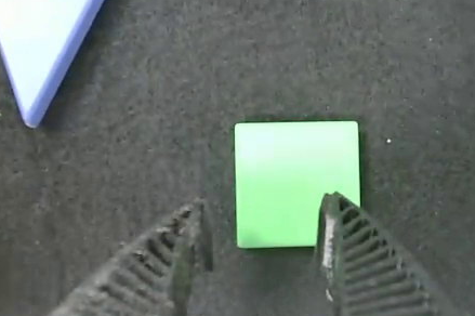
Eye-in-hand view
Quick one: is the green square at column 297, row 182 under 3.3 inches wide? yes
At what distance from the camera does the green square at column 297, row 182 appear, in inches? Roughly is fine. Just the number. 6
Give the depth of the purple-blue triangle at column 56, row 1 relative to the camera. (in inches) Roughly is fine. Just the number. 6
